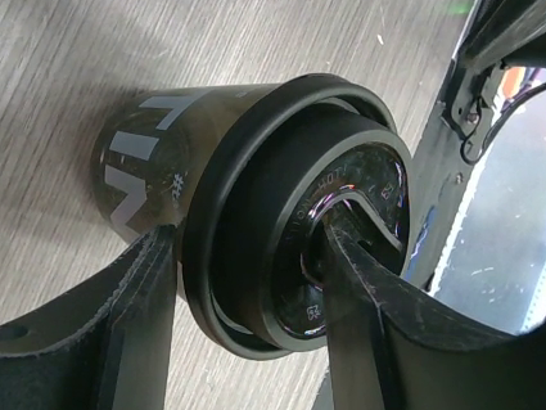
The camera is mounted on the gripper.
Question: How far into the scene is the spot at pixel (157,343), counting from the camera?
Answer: 4.5 in.

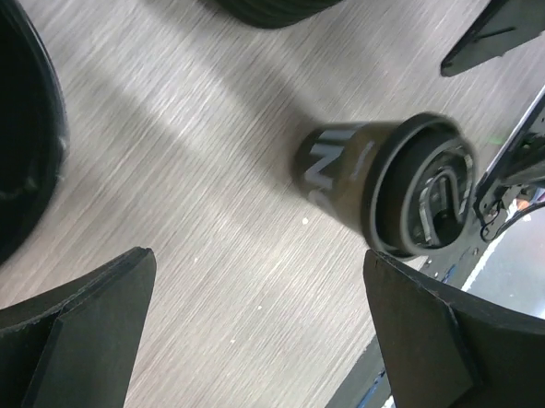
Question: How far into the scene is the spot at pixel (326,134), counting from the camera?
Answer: 9.9 in.

